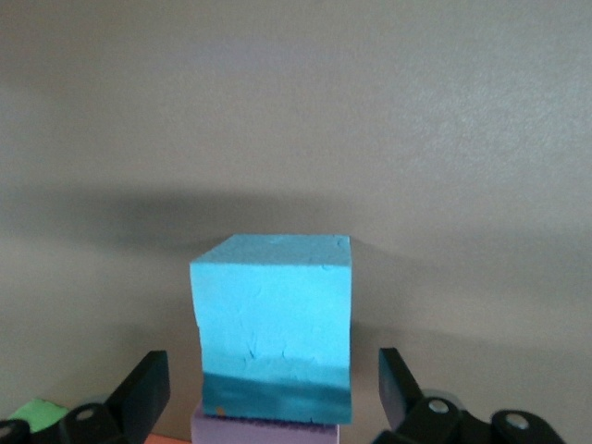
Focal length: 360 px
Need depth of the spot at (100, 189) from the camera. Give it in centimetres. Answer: Approx. 19.1 centimetres
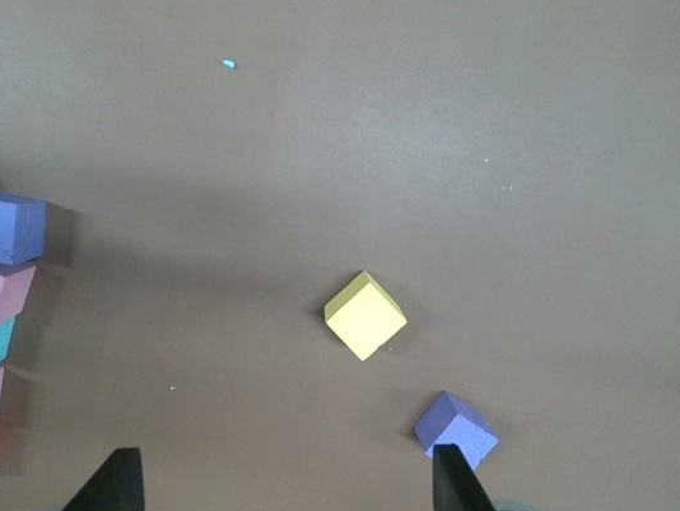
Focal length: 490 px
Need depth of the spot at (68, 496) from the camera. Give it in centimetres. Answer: Approx. 58.7 centimetres
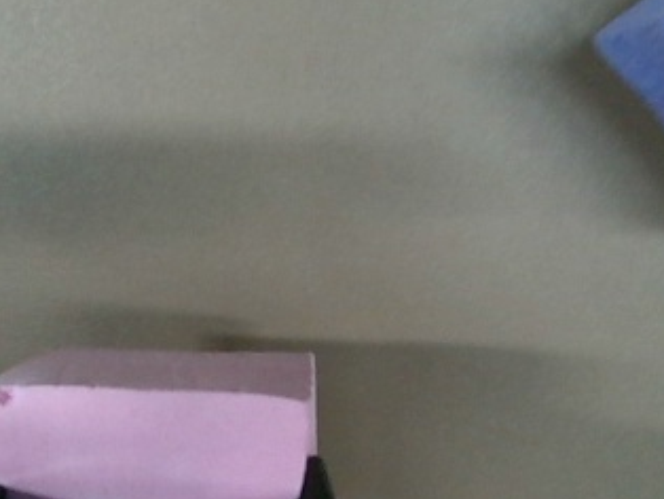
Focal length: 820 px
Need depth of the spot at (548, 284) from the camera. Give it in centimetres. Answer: Approx. 22.9 centimetres
